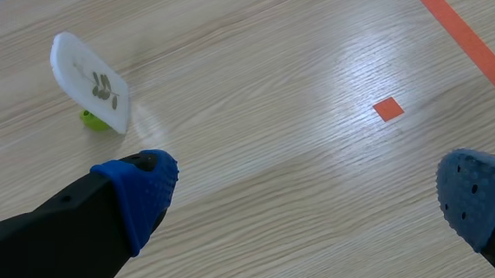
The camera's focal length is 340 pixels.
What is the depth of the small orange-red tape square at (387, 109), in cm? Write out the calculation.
True size ~ 2.0 cm
Edge pixels: (379, 114), (398, 104)
Size in the image = sqrt((398 - 379)**2 + (114 - 104)**2) = 21 px
Distance from the camera = focal length * true size / size in the image = 340 * 2.0 / 21 = 32.4 cm
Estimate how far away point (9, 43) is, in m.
0.433
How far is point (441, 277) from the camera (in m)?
0.252
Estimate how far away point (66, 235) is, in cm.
7.0
